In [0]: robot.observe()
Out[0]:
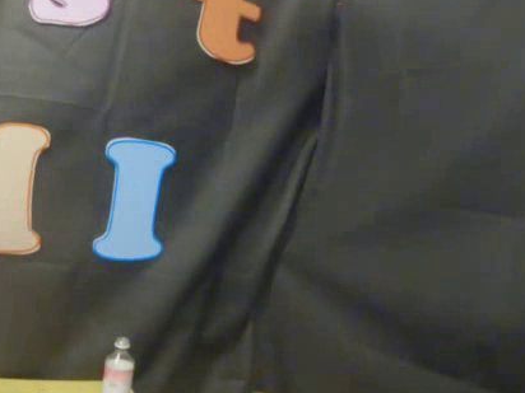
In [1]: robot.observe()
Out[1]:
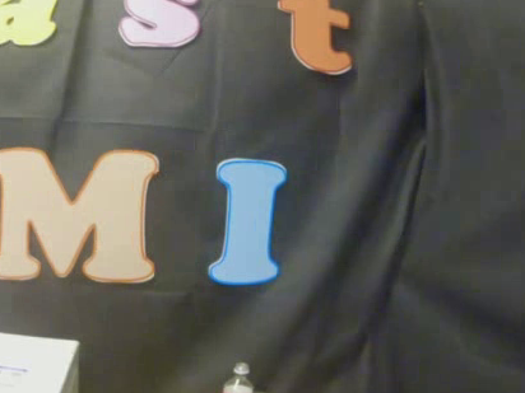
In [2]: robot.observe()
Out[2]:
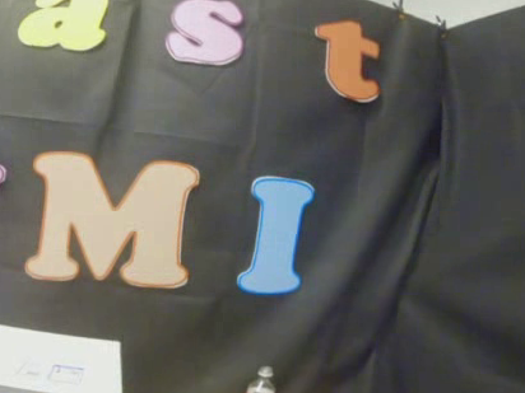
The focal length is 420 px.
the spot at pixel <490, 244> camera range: 0.937 m
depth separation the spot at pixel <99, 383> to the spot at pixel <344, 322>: 0.593 m
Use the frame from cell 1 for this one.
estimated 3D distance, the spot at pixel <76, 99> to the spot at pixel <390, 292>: 0.967 m
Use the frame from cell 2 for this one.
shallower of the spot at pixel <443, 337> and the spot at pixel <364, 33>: The spot at pixel <443, 337>
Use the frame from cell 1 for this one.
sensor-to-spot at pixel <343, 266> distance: 1.009 m
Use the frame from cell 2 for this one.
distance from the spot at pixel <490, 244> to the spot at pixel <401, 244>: 0.281 m
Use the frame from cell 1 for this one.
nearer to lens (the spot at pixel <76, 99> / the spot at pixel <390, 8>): The spot at pixel <76, 99>
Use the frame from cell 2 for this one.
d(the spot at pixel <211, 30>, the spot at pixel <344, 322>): 0.952 m
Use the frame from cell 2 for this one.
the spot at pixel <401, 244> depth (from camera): 1.139 m
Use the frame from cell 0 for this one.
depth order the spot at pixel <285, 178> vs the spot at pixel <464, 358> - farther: The spot at pixel <285, 178>
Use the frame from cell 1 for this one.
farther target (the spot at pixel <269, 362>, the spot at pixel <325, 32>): The spot at pixel <325, 32>
